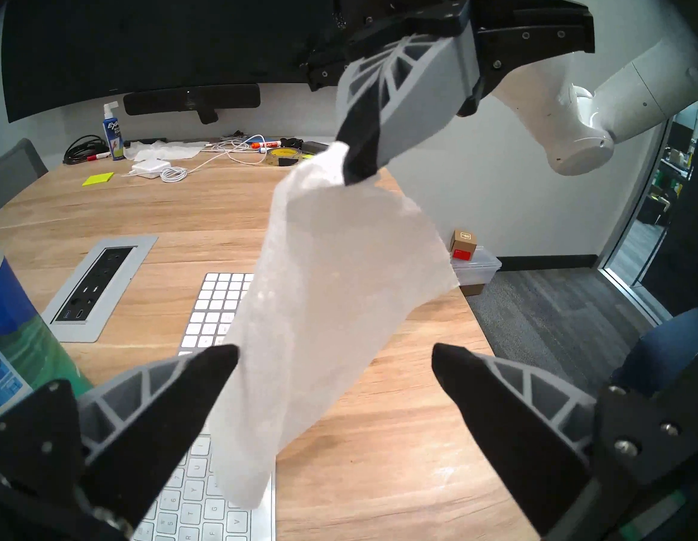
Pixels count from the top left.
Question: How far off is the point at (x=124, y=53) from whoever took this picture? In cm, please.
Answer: About 73.6 cm from the camera.

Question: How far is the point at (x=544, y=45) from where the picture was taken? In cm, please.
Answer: Roughly 10.5 cm.

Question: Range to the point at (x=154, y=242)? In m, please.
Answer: Roughly 0.479 m.

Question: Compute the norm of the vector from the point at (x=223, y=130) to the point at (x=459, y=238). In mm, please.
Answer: The distance is about 1183 mm.

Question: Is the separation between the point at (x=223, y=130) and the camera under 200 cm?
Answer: yes

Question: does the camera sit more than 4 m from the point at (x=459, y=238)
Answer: no

